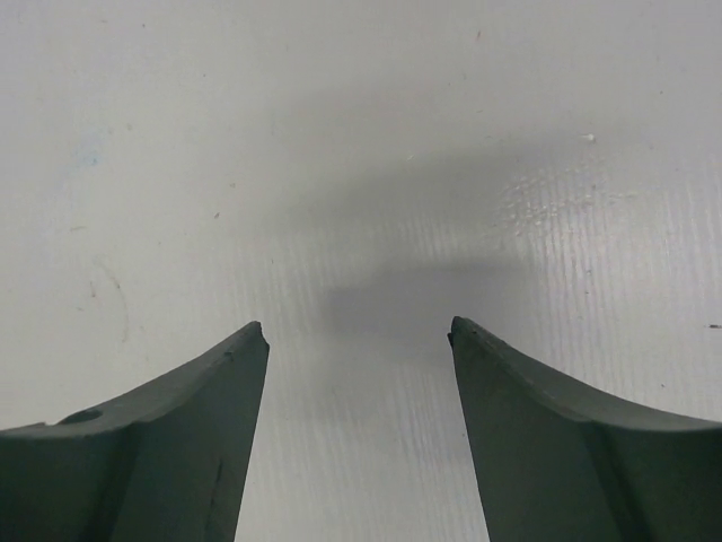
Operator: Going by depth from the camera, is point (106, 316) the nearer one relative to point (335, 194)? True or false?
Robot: False
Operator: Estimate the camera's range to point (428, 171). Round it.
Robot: ~20 centimetres
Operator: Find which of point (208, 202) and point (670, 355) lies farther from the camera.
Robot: Point (208, 202)
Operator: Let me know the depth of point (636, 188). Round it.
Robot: ~18 centimetres
